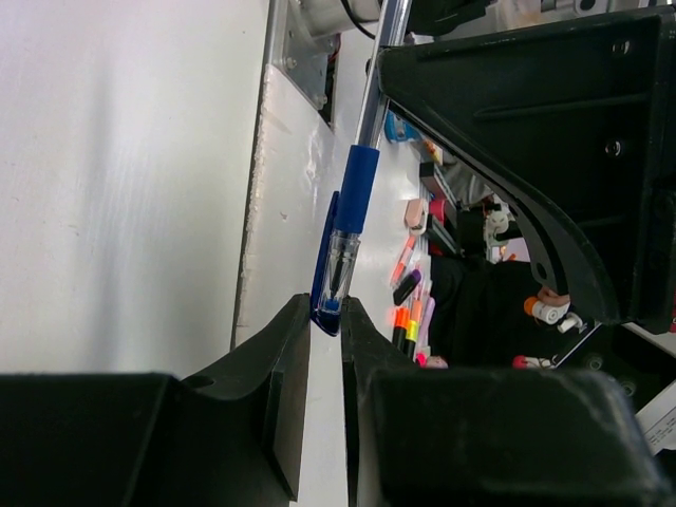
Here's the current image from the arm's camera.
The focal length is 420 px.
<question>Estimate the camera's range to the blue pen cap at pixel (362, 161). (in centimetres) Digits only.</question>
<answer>13.6</answer>
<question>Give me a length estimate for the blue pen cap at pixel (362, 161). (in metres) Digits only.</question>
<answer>0.029</answer>
